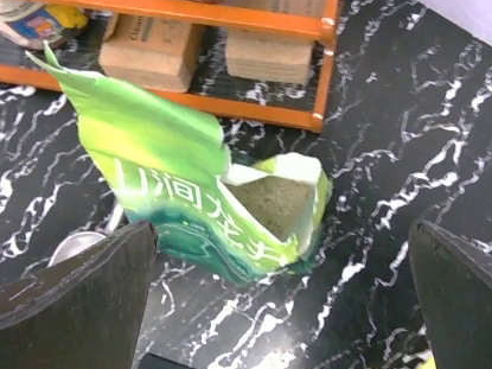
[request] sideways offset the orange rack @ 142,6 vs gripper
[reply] Roughly 14.0 centimetres to the left for the orange rack @ 142,6.
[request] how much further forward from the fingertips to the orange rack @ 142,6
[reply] Estimated 33.6 centimetres.
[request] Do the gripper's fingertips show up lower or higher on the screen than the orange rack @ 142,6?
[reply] In the frame, the gripper's fingertips appear lower than the orange rack @ 142,6.
